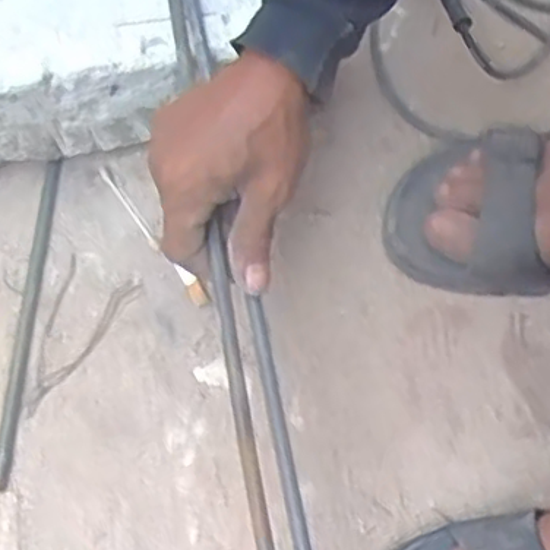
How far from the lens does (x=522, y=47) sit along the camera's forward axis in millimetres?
651

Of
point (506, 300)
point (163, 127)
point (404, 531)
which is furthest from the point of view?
point (506, 300)

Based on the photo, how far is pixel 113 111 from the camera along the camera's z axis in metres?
0.54

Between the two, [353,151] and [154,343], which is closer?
[154,343]

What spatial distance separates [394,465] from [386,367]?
0.194ft

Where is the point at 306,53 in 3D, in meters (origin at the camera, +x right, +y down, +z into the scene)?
(0.016, -0.109, 0.411)

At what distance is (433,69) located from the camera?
0.63 m

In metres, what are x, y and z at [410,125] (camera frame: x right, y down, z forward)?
(0.099, -0.109, 0.614)

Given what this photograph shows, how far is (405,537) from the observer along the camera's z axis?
50.8cm

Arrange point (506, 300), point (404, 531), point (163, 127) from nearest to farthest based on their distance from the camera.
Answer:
point (163, 127)
point (404, 531)
point (506, 300)

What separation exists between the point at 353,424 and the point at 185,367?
0.11 metres

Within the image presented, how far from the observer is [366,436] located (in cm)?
52.6

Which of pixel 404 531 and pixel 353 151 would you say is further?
pixel 353 151

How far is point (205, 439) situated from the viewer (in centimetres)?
51.8

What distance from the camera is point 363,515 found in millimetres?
510

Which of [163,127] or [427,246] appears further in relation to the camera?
[427,246]

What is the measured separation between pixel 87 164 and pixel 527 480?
1.147 ft

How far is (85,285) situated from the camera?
21.77 inches

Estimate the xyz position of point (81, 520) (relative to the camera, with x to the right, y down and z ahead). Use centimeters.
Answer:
(-11.2, 14.1, 49.9)

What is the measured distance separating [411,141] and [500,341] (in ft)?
0.51

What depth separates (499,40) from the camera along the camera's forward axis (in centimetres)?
65.3

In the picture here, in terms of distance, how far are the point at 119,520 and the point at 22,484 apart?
0.06 metres

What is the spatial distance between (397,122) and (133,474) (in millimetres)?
304
